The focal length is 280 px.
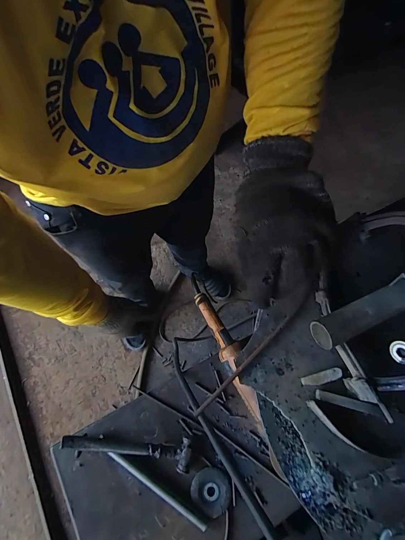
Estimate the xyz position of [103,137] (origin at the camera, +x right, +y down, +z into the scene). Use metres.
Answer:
(-0.088, -0.118, 0.253)

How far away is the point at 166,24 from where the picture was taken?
8.70 inches

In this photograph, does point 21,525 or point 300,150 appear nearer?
point 300,150

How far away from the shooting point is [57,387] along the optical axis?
1043 millimetres

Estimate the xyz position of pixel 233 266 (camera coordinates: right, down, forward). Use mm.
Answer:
(138, -17, 1282)

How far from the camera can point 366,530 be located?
29.4cm

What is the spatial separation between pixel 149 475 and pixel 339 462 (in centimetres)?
37.8

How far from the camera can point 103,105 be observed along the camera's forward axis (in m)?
0.233

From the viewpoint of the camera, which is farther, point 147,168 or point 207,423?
point 207,423

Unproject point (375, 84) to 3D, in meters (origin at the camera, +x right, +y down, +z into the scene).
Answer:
(1.120, -1.196, 1.837)

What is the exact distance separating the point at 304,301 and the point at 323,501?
0.207m

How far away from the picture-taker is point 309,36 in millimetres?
262

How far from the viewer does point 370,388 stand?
0.924 ft

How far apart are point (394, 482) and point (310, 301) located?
0.652 ft

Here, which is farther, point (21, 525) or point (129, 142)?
point (21, 525)

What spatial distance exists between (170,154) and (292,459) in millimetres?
351

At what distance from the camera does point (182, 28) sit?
235 mm

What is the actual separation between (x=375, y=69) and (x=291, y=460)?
234.6 centimetres

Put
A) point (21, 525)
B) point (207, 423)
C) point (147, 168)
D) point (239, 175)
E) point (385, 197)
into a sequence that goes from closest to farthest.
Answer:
point (147, 168)
point (207, 423)
point (21, 525)
point (239, 175)
point (385, 197)

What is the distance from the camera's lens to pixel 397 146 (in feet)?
5.816

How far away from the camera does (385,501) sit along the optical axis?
0.287 meters

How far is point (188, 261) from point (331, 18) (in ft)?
2.598

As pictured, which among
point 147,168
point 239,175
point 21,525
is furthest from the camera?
point 239,175
